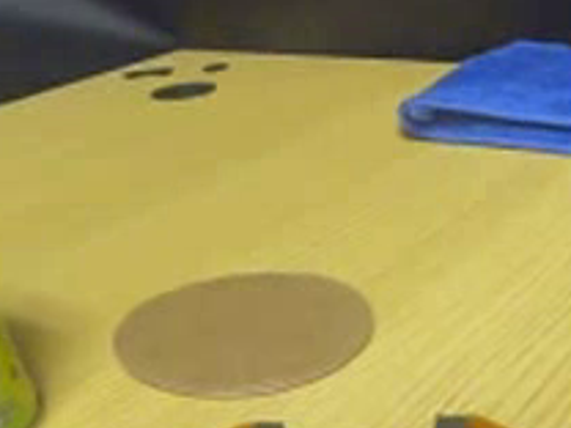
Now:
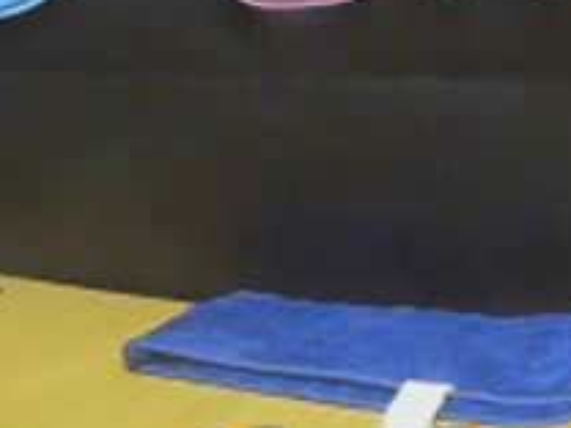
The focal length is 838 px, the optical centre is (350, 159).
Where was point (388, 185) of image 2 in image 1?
out of view
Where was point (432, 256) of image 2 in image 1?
out of view
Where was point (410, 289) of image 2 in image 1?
out of view
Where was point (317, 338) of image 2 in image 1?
out of view
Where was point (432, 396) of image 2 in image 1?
out of view
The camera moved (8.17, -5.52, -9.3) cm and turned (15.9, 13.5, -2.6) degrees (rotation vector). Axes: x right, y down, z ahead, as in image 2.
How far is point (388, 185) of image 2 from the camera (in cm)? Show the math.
Match in image 1: out of view, so can't triangulate
Estimated depth ≈ 61.3 cm
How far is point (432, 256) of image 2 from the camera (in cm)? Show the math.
Match in image 1: out of view, so can't triangulate
Estimated depth ≈ 62.1 cm
